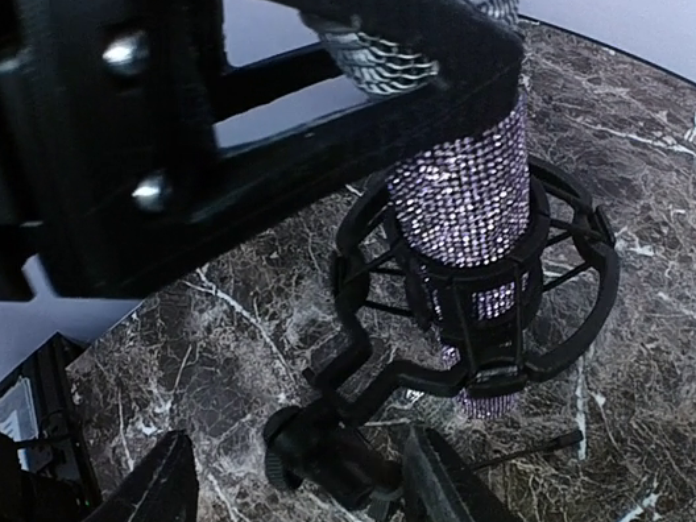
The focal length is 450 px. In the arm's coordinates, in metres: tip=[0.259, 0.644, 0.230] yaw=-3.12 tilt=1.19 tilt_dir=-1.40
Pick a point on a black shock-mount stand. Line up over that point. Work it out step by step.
Black shock-mount stand: pixel (315, 440)
Spot straight below the gripper: (331, 468)
Gap right in the image ≈ -0.003 m
Gap up in the image ≈ 0.007 m
Image right, in the arm's axes = (cos(yaw), sin(yaw)) = (cos(-3.12), sin(-3.12)) = (-1.000, -0.022)
Image up, in the arm's axes = (-sin(yaw), cos(yaw)) = (0.022, -1.000)
Move = gap right * image right + gap up * image up = -0.003 * (-1.000, -0.022) + 0.007 * (0.022, -1.000) = (0.003, -0.007) m
Target = tip + move = (0.259, 0.644) + (0.003, -0.007) = (0.262, 0.637) m
Length of the move = sqrt(0.003^2 + (-0.007)^2) = 0.008 m
Lined up before the move (within 0.02 m)? 0.008 < 0.02, so yes
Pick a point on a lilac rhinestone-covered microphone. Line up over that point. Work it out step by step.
Lilac rhinestone-covered microphone: pixel (459, 197)
Spot straight below the gripper: (331, 468)
Gap right in the image ≈ 0.046 m
Gap up in the image ≈ 0.050 m
Image right, in the arm's axes = (cos(yaw), sin(yaw)) = (cos(-3.12), sin(-3.12)) = (-1.000, -0.022)
Image up, in the arm's axes = (-sin(yaw), cos(yaw)) = (0.022, -1.000)
Move = gap right * image right + gap up * image up = 0.046 * (-1.000, -0.022) + 0.050 * (0.022, -1.000) = (-0.045, -0.051) m
Target = tip + move = (0.259, 0.644) + (-0.045, -0.051) = (0.214, 0.593) m
Length of the move = sqrt((-0.045)^2 + (-0.051)^2) = 0.068 m
Lined up before the move (within 0.02 m)? 0.068 >= 0.02, so no
